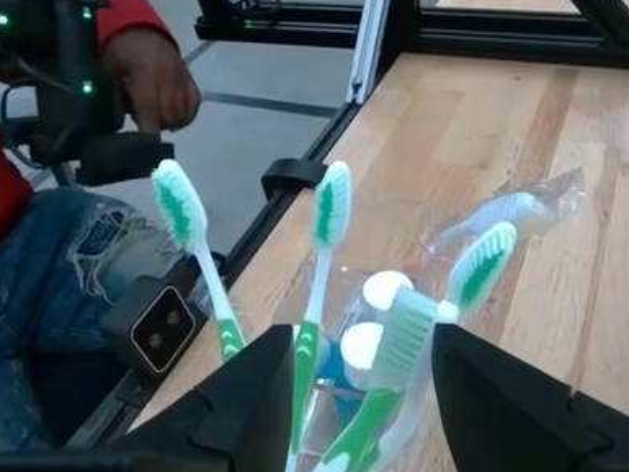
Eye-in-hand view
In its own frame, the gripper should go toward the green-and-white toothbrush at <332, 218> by 3mm to the left and 0mm up.
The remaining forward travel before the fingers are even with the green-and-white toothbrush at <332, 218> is 89mm.
